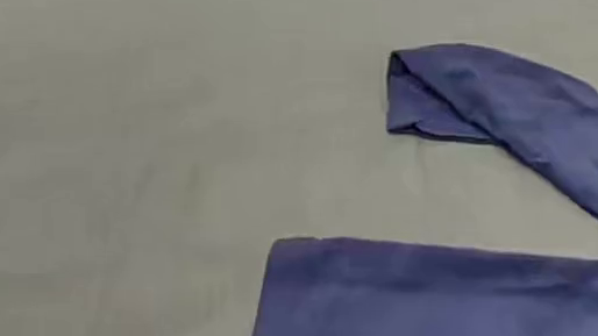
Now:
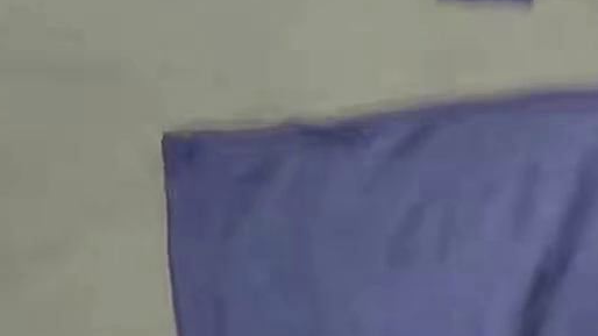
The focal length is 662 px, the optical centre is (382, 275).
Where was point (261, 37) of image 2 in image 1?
[110, 207]
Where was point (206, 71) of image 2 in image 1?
[25, 270]
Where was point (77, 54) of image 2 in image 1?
out of view
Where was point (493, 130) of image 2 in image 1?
out of view
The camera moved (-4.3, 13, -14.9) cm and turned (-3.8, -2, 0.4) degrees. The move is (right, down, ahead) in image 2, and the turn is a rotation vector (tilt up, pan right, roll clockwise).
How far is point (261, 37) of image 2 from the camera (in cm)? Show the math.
In image 1: (110, 207)
Lens distortion: too large to triangulate
Estimated depth ≈ 50.2 cm
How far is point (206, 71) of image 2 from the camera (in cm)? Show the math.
In image 1: (25, 270)
Lens distortion: too large to triangulate
Estimated depth ≈ 46.7 cm
